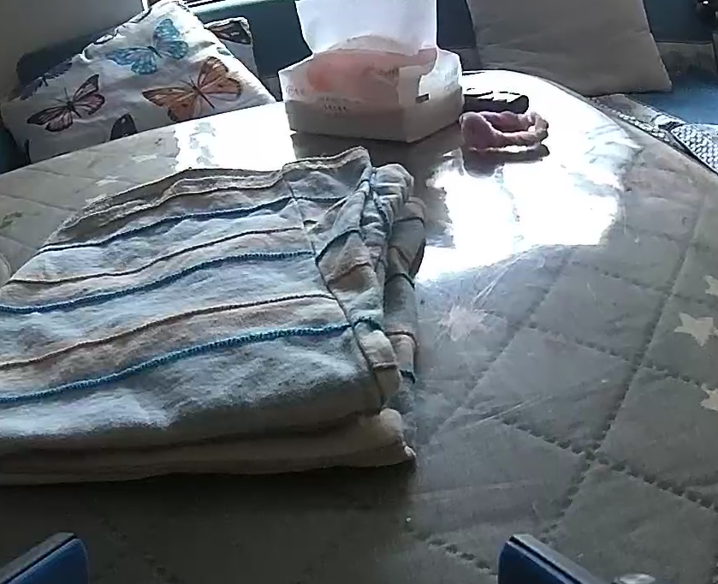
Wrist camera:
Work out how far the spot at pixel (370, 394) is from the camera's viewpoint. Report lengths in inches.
About 7.4 inches
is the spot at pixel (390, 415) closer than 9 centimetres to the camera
Nope
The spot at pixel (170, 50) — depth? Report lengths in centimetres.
About 155.2 centimetres
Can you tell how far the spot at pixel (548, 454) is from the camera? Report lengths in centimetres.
About 19.6 centimetres
